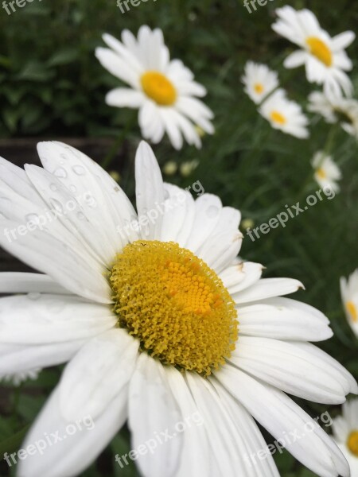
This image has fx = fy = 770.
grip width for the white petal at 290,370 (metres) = 0.009
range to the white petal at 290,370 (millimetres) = 135
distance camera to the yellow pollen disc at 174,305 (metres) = 0.132
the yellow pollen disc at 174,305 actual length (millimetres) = 26
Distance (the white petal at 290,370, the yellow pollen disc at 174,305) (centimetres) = 2.4
